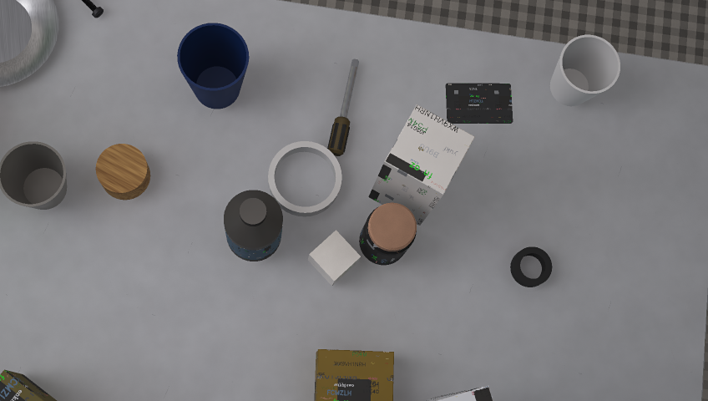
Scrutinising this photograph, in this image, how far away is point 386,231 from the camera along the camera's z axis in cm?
124.8

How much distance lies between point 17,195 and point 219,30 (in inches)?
12.23

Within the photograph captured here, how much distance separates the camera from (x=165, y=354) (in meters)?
1.30

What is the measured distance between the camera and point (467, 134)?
1.20 metres

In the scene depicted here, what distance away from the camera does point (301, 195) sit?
4.460 feet

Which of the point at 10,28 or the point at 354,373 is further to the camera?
the point at 10,28

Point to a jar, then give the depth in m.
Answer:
(387, 233), 1.247 m

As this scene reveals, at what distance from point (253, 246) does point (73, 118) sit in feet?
1.00

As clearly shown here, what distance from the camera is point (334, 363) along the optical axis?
1264mm

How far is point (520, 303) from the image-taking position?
1.35 metres

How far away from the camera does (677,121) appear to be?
4.663 ft

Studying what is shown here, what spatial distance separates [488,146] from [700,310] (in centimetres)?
33.8

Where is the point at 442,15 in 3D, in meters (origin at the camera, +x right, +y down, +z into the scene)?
(0.178, -0.370, 2.171)

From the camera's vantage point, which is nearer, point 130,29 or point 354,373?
point 354,373

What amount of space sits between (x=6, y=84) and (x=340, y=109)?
0.42 meters

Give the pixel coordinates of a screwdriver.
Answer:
(342, 119)

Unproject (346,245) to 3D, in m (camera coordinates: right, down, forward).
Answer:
(-0.009, 0.054, 1.306)

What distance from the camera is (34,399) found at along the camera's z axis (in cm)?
118.7
